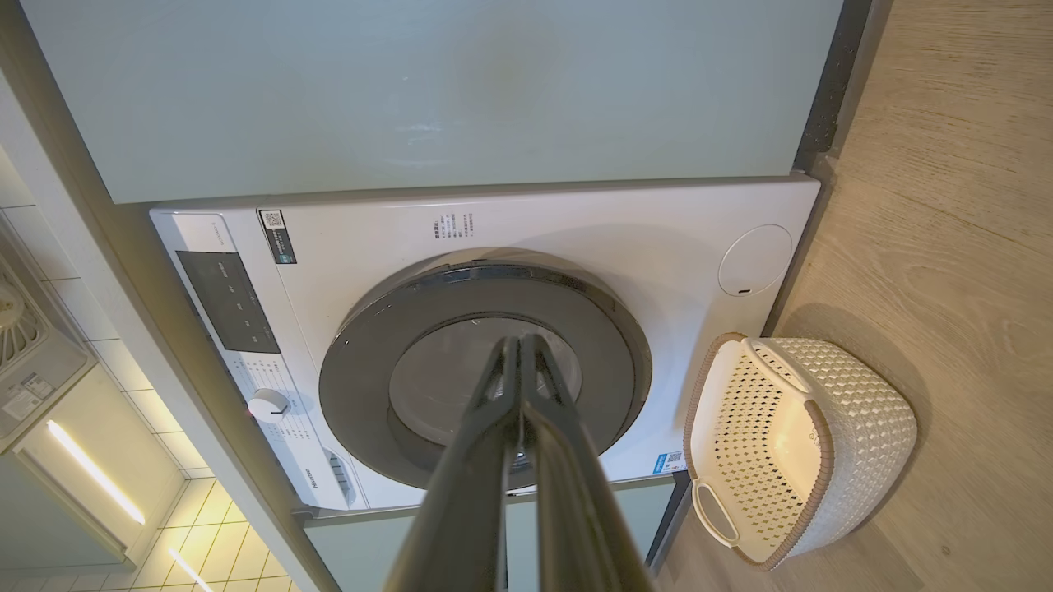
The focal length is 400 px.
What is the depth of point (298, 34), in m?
0.364
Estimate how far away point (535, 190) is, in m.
0.479
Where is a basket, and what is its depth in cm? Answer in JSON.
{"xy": [784, 482], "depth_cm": 63.3}
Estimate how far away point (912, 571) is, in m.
0.442
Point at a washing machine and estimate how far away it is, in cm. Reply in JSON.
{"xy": [359, 290], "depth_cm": 51.2}
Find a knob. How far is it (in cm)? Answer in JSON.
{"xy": [268, 404], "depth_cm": 57.9}
